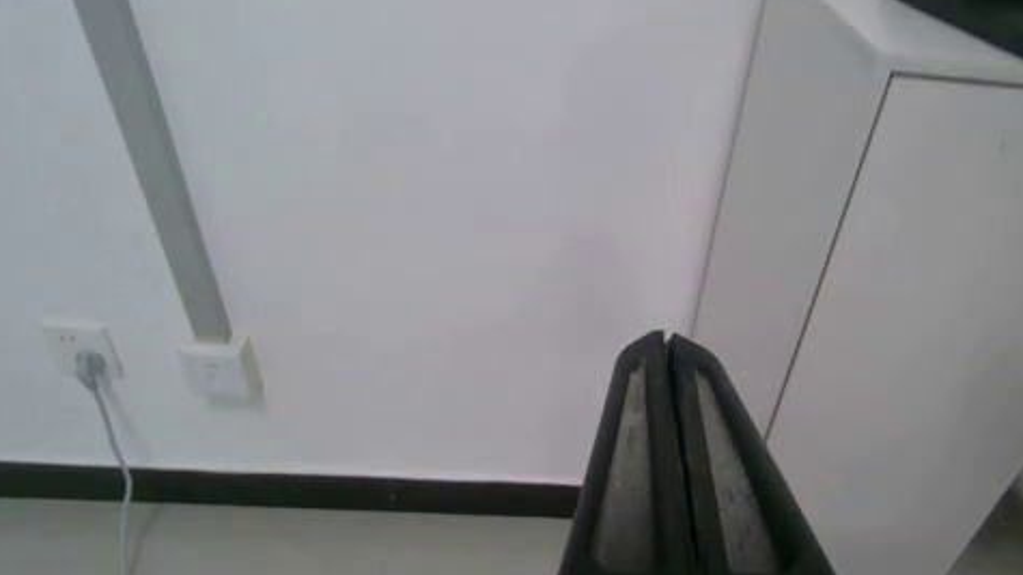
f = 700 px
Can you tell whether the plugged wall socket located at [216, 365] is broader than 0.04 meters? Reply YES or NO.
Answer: YES
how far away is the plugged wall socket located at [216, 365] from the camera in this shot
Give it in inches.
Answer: 34.1 inches
